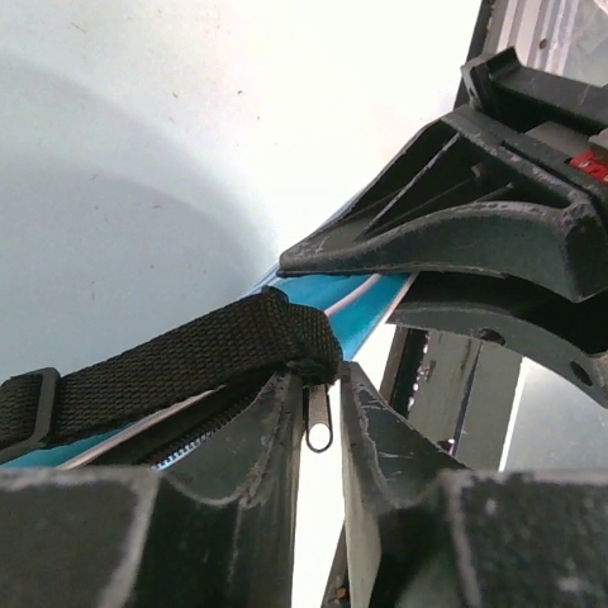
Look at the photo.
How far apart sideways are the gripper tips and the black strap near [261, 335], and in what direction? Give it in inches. 0.6 inches to the left
